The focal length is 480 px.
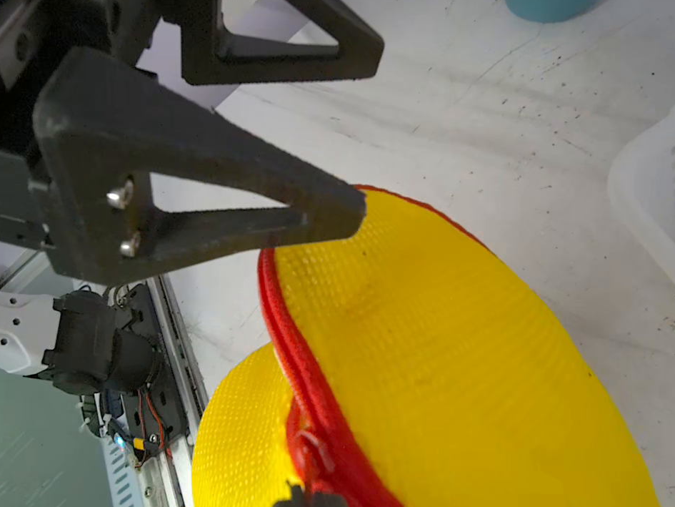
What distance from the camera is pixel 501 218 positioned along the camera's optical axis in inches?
18.05

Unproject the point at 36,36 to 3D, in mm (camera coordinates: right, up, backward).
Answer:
(-72, 48, -109)

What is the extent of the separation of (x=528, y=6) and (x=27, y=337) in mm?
571

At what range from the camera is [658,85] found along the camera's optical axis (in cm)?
43.9

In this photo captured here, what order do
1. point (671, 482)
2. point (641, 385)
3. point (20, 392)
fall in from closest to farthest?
1. point (671, 482)
2. point (641, 385)
3. point (20, 392)

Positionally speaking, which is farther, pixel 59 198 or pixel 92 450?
pixel 92 450

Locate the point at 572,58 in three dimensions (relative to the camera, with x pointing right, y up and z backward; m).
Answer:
(0.225, 0.176, -0.482)

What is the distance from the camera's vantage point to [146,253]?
0.131m

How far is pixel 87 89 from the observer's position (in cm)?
9.5

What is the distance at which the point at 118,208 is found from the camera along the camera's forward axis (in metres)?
0.114

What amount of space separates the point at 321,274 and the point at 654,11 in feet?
1.592

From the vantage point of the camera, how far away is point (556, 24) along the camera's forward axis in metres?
0.502

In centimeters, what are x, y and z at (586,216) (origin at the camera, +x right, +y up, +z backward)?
(21.1, 3.0, -42.8)

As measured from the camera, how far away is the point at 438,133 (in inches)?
20.35

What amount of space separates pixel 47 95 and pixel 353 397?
3.56 inches

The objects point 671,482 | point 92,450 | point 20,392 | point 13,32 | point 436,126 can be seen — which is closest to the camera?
point 13,32

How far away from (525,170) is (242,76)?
0.354 metres

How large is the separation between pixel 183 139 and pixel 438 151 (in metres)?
0.435

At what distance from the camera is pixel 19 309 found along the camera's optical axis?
427 mm

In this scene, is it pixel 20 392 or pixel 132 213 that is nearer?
pixel 132 213

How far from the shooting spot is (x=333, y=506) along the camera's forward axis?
0.088 metres

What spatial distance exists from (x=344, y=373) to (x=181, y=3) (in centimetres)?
12.8
